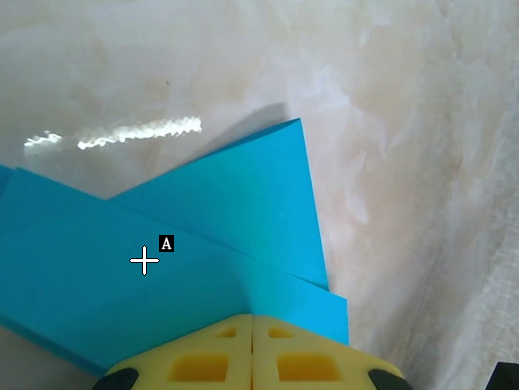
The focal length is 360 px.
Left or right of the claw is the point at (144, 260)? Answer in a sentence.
For the point at (144, 260), it's left.
